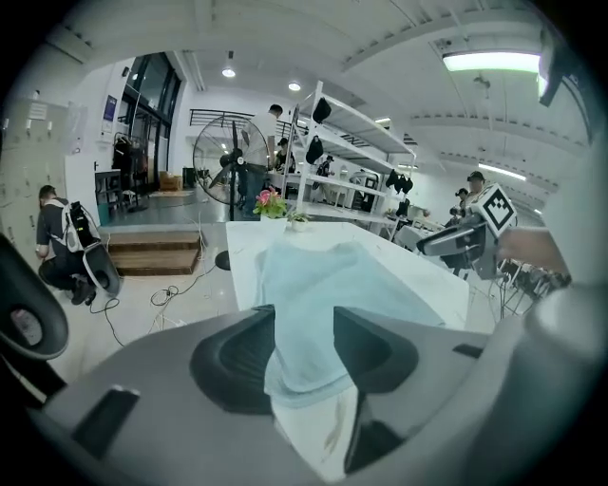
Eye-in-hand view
The camera's distance to point (225, 275) comes out to one thousand two hundred eighty-eight millimetres.
The segment joining point (225, 275) and point (175, 268) has a length of four hundred ninety-five millimetres.
The distance between the lens and point (336, 245) is four hundred seventy-five millimetres.
A straight line from point (388, 164) to point (247, 113) would be six thousand seven hundred thirty-five millimetres long.
